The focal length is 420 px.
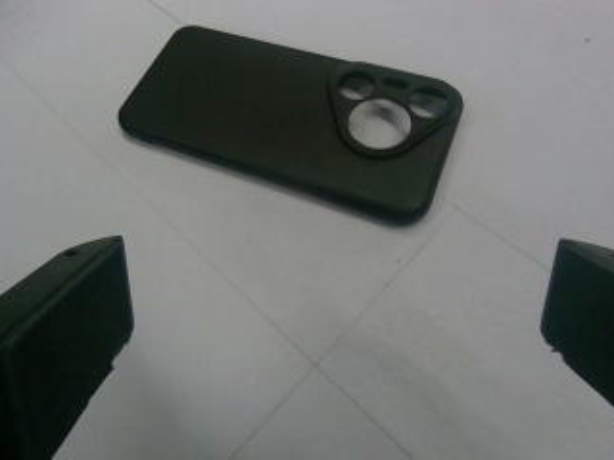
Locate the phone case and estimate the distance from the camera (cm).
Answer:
(294, 119), 20.2 cm

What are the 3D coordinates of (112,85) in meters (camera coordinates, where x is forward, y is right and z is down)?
(0.237, -0.112, -0.084)

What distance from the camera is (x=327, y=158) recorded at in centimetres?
19.2

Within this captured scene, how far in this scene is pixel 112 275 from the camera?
8.3 centimetres

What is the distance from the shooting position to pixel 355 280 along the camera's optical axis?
17.8 centimetres

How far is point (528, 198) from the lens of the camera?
0.609 ft

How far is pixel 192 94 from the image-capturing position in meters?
0.21

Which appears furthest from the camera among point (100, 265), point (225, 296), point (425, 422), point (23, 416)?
point (225, 296)

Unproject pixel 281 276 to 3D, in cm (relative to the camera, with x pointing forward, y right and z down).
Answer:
(18.1, -1.1, 2.0)

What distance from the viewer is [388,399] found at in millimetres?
158

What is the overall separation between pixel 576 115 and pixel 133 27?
0.25 m

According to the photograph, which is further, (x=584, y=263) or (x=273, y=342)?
(x=273, y=342)

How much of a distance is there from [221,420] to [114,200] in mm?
118

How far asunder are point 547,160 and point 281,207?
0.407ft

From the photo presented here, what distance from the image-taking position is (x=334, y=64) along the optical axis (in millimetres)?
214

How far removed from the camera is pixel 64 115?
9.09 inches

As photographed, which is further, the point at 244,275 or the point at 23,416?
the point at 244,275

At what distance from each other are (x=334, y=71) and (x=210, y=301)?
0.13 m
